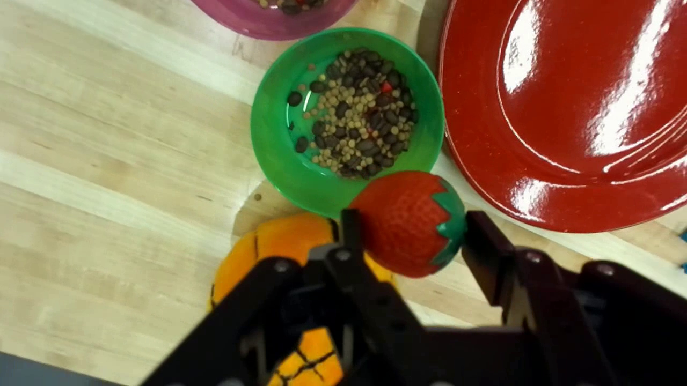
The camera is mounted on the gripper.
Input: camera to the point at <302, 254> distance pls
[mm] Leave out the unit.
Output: 241
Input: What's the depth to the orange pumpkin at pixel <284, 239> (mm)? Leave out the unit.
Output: 255
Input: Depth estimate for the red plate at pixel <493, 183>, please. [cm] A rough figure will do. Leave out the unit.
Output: 29
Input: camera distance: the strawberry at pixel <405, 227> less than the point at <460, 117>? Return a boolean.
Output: true
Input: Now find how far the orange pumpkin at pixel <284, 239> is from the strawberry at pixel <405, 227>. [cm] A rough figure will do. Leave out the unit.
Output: 12
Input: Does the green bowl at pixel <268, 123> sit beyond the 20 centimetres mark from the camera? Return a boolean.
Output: true
